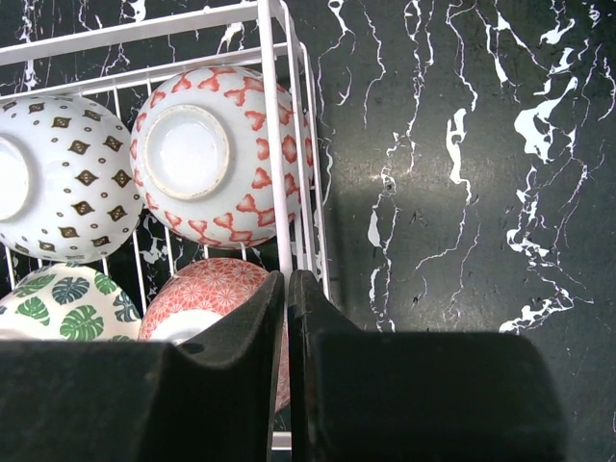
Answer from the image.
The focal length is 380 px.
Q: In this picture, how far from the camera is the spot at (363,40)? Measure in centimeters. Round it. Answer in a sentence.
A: The spot at (363,40) sits 27 cm from the camera.
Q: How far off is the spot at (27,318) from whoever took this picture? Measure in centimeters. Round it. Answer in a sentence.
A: The spot at (27,318) has a depth from the camera of 23 cm.
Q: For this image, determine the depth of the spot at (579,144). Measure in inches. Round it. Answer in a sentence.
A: The spot at (579,144) has a depth from the camera of 10 in.
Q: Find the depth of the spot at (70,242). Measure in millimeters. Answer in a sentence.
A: Looking through the camera, the spot at (70,242) is about 229 mm away.
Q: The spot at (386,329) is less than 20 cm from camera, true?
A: no
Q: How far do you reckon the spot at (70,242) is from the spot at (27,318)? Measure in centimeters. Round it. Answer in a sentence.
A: The direct distance between the spot at (70,242) and the spot at (27,318) works out to 6 cm.
